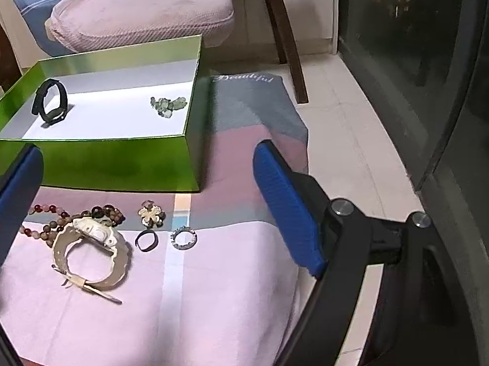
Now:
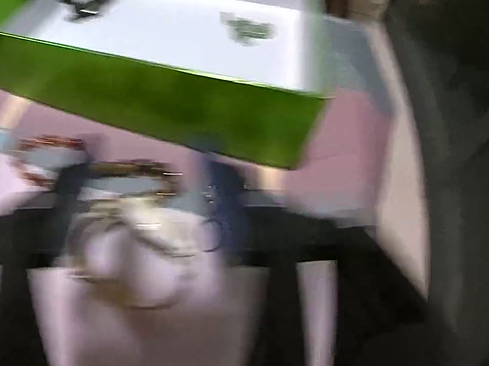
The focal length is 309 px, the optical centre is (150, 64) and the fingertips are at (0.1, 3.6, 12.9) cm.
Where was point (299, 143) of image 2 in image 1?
[198, 172]
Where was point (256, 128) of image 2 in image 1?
[169, 168]
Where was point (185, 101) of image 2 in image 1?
[124, 160]
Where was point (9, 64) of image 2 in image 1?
[3, 160]
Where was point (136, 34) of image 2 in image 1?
[92, 125]
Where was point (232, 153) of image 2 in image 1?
[161, 190]
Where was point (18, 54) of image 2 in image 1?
[9, 152]
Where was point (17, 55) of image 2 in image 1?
[8, 152]
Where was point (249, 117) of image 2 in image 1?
[163, 161]
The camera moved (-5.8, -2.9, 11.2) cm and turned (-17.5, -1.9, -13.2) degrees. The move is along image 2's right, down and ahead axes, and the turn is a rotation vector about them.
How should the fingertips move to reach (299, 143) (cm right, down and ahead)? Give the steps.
Same point in image 1: (198, 172)
Lens distortion: too large to triangulate
Depth ≈ 16.3 cm
Right of the camera ≈ 8.8 cm
Down from the camera ≈ 4.7 cm
Offset = (right, down, depth) - fingertips = (8.8, 4.7, 16.3) - (0.1, 3.6, 12.9) = (8.7, 1.1, 3.4) cm
Between the fingers? no
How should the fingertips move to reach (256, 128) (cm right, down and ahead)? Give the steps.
Same point in image 1: (169, 168)
Lens distortion: too large to triangulate
Depth ≈ 16.8 cm
Right of the camera ≈ 6.1 cm
Down from the camera ≈ 3.7 cm
Offset = (right, down, depth) - fingertips = (6.1, 3.7, 16.8) - (0.1, 3.6, 12.9) = (6.0, 0.1, 3.9) cm
Between the fingers? no
